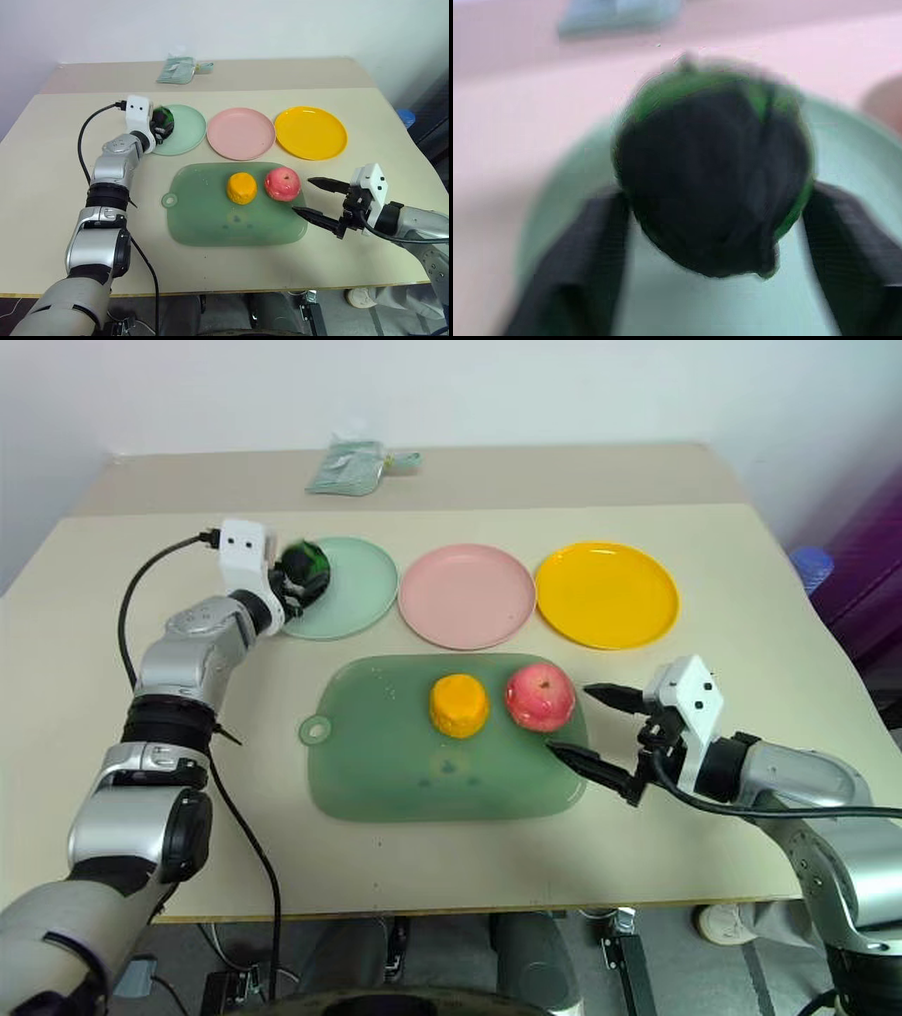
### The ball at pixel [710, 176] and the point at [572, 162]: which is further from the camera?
The point at [572, 162] is more distant.

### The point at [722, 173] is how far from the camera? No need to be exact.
The depth is 68 millimeters.

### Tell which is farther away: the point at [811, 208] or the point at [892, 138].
That would be the point at [892, 138].

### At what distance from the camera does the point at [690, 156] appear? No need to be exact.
Roughly 71 millimeters.

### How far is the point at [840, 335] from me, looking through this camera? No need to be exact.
It's 72 millimeters away.

